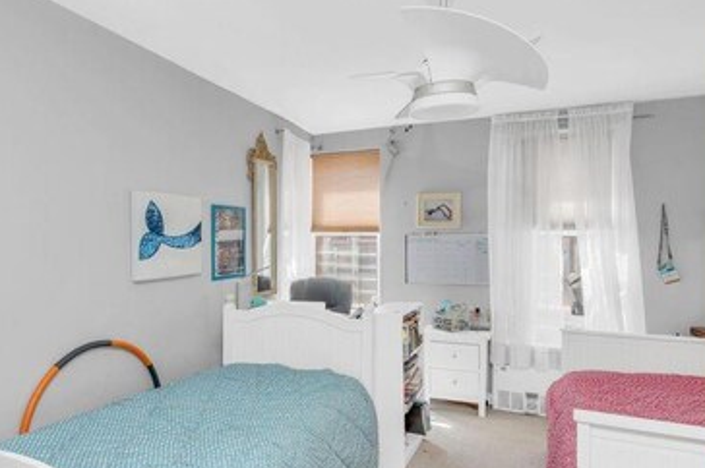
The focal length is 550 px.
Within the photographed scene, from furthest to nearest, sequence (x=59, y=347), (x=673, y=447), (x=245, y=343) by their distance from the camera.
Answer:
(x=245, y=343)
(x=59, y=347)
(x=673, y=447)

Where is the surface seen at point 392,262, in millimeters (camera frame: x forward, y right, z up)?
(5110, 323, -263)

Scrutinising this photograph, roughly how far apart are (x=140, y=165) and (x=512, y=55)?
1.85m

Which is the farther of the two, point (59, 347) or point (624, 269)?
point (624, 269)

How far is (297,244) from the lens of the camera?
470 centimetres

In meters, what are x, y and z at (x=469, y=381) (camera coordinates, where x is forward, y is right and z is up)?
(4.53, 0.89, -1.19)

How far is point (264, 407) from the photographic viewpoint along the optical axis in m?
2.48

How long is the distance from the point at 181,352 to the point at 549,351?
2926 mm

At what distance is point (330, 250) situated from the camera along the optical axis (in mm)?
5374

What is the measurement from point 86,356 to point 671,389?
9.14 feet

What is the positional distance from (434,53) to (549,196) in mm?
2948

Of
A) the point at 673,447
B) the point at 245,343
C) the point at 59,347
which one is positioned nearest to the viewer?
the point at 673,447

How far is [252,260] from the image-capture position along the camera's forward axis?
391cm

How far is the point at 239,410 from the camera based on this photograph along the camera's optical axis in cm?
241

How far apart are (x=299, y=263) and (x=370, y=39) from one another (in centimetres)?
236

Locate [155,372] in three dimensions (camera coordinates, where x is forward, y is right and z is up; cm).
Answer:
(283, -108, -76)

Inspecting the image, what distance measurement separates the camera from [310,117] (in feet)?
15.0

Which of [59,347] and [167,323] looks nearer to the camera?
[59,347]

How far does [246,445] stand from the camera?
2025mm

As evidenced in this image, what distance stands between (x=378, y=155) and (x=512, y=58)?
3261 mm

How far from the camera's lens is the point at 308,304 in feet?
11.0

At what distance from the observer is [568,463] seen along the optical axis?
2140 mm

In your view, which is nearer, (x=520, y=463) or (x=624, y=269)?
(x=520, y=463)
